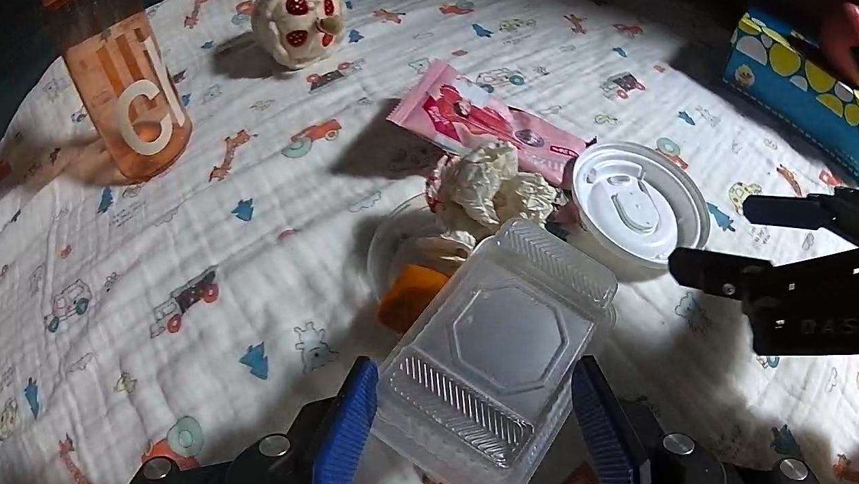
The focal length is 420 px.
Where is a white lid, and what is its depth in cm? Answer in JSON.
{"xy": [637, 203], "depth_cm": 25.1}
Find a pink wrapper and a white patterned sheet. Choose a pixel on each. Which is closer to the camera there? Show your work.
Pink wrapper: at (444, 110), depth ~ 24.3 cm
White patterned sheet: at (262, 353), depth ~ 18.8 cm
Comparison: 18.8 < 24.3
Closer: white patterned sheet
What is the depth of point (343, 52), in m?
0.34
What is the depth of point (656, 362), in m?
0.20
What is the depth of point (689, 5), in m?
0.51
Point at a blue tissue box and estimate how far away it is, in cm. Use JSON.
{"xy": [766, 69], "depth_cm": 31.9}
